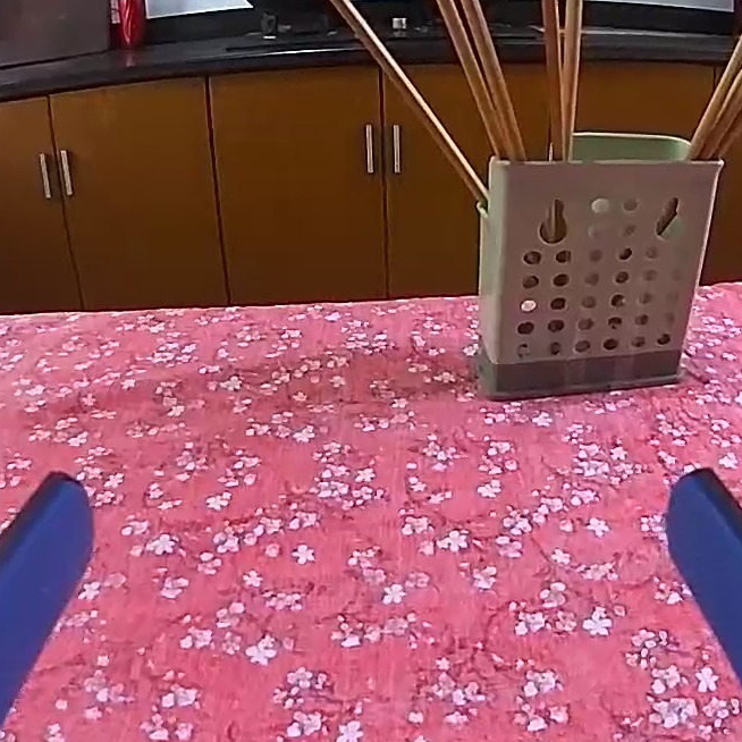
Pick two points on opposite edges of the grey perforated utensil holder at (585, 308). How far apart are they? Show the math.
True span ≈ 15.8 cm
Edge pixels: (595, 389), (603, 134)
Span in the image = √((603 − 595)² + (389 − 134)²) = 255 px
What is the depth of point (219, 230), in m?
1.60
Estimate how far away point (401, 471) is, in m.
0.35
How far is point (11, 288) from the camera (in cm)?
163.0
